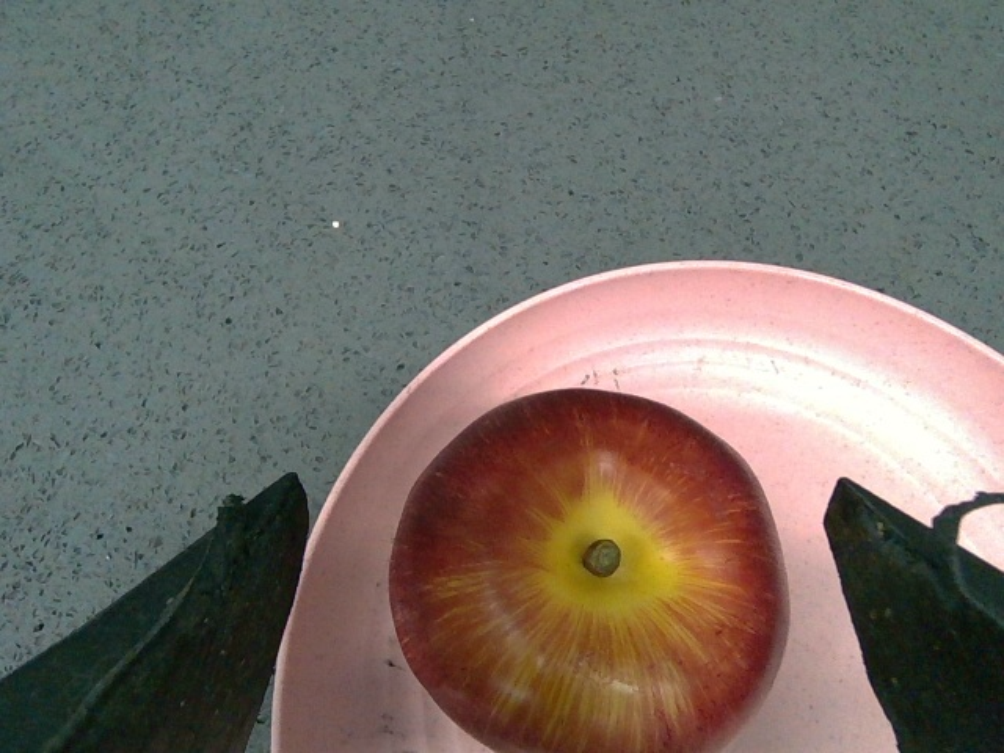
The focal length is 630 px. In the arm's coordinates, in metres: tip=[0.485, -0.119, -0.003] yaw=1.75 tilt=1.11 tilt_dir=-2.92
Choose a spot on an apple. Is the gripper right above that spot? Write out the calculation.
Apple: at (590, 587)
Where the gripper would land: (562, 510)
Gap right in the picture ~ 0.004 m
Gap up in the picture ~ -0.012 m
Picture right, in the arm's axes = (cos(yaw), sin(yaw)) = (cos(1.75), sin(1.75)) = (-0.178, 0.984)
Picture up, in the arm's axes = (-sin(yaw), cos(yaw)) = (-0.984, -0.178)
Move = gap right * picture right + gap up * picture up = 0.004 * (-0.178, 0.984) + (-0.012) * (-0.984, -0.178) = (0.011, 0.006) m
New position = tip + move = (0.485, -0.119) + (0.011, 0.006) = (0.496, -0.113) m
Length of the move = sqrt(0.011**2 + 0.006**2) = 0.013 m
Lined up (within 0.02 m)? 0.013 < 0.02, so yes
